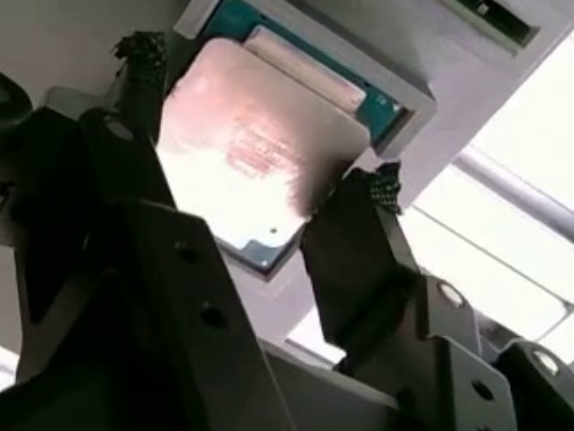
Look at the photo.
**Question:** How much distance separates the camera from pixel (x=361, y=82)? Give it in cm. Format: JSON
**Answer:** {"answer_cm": 15.4}

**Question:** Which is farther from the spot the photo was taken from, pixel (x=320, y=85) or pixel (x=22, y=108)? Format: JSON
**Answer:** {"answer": "pixel (x=320, y=85)"}

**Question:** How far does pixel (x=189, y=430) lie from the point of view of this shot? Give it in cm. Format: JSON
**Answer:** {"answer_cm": 6.7}

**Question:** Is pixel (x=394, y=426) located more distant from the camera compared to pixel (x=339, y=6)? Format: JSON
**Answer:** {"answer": false}

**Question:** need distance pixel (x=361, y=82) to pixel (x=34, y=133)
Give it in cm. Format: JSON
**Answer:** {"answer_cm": 7.4}

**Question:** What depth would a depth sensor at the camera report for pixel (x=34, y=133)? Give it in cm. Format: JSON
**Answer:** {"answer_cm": 11.0}

